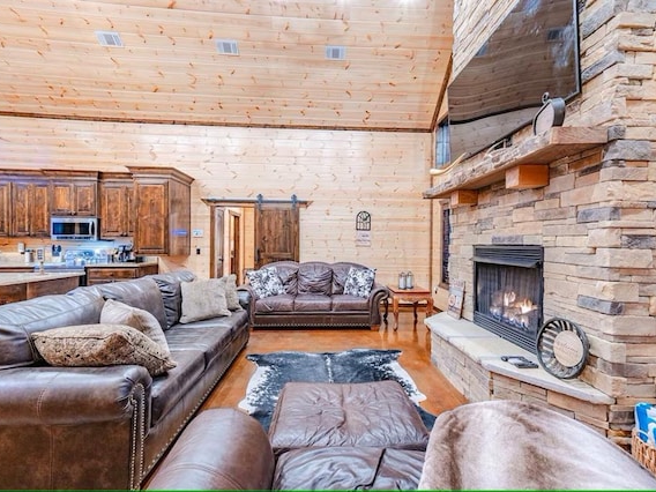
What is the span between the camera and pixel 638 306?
72.6 inches

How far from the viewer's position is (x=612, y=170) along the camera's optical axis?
6.10 feet

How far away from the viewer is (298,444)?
146 centimetres

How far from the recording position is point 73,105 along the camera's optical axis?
6.03 meters

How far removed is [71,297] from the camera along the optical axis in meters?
2.32

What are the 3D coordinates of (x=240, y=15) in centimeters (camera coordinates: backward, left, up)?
(-464, 113, 300)

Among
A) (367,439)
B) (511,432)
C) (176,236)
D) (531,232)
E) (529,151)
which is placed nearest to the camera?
(511,432)

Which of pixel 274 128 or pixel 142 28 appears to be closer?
pixel 142 28

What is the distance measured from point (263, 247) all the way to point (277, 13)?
3647mm

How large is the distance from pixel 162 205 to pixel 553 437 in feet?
19.5

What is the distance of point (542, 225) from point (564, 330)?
2.36 ft

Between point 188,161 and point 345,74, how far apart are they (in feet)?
10.4

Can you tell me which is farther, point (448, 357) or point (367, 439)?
point (448, 357)

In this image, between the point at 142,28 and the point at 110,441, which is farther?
the point at 142,28

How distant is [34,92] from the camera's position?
18.9ft

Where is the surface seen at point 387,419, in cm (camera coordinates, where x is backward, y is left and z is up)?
(-165, -28, -81)

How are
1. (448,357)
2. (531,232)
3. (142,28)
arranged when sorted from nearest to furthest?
(531,232), (448,357), (142,28)

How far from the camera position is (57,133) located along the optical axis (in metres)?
6.23

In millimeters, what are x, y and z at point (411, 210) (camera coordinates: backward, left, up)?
(-6623, -1575, 662)

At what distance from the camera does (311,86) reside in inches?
224

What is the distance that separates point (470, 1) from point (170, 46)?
13.0 ft

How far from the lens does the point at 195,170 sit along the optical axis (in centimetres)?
648

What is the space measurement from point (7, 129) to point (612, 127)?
8.32 meters
